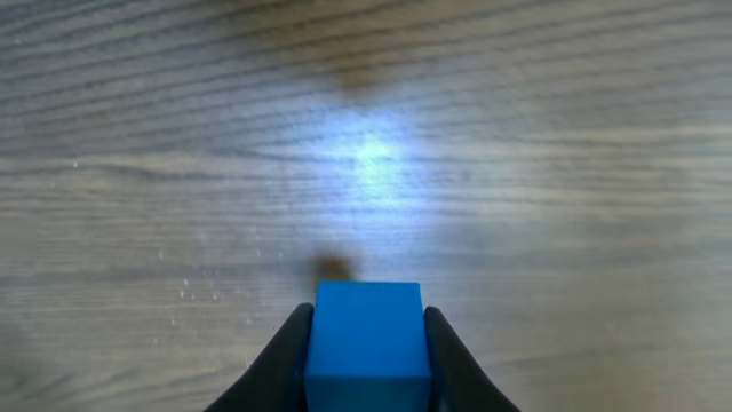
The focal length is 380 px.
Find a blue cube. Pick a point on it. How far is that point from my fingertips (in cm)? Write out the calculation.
Where the fingertips would meet: at (365, 325), depth: about 9.9 cm
Blue cube: at (367, 367), depth: about 7.3 cm
Forward = object depth - fingertip depth = 7.3 - 9.9 = -2.6 cm
Right of the fingertips: about 0.0 cm
Down from the fingertips: about 0.0 cm
Total distance = sqrt(forward^2 + right^2 + down^2) = sqrt((-2.6)^2 + 0.0^2 + 0.0^2) = 2.6 cm
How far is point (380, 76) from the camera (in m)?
0.180
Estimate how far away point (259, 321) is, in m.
0.251
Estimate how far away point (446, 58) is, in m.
0.177
